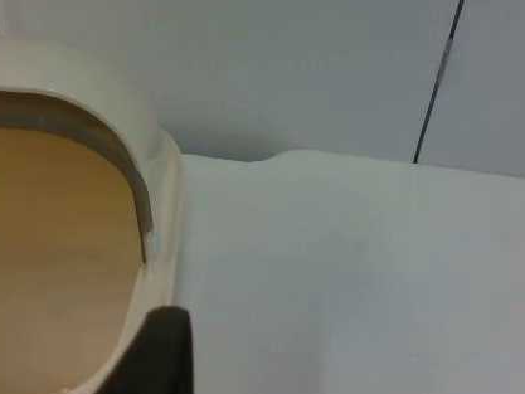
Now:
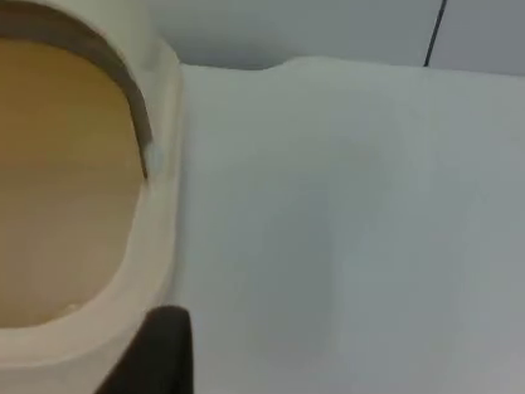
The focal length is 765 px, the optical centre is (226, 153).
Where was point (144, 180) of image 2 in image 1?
[142, 265]
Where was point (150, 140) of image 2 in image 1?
[150, 227]
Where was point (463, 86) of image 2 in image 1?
[452, 182]
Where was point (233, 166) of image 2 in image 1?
[228, 254]
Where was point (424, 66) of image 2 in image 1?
[414, 162]
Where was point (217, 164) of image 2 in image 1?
[212, 251]
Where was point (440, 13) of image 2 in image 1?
[428, 112]
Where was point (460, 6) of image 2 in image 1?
[447, 107]
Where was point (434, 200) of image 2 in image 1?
[424, 293]
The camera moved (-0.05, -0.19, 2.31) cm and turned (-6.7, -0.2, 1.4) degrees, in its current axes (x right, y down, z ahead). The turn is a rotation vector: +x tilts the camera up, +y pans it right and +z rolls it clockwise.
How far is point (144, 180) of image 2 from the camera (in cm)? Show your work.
Same point in image 1: (142, 265)
Lens distortion: small
Without the rotation = (142, 265) rotated by (6.7, 0.2, -1.4) degrees = (147, 177)
Parallax in x = 147 - 144 = 3 px, too small to triangulate
Depth by eye ≈ 42.9 cm
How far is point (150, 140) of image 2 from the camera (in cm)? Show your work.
Same point in image 1: (150, 227)
Lens distortion: small
Without the rotation = (150, 227) rotated by (6.7, 0.2, -1.4) degrees = (154, 139)
Parallax in x = 154 - 150 = 4 px, too small to triangulate
Depth by eye ≈ 41.2 cm
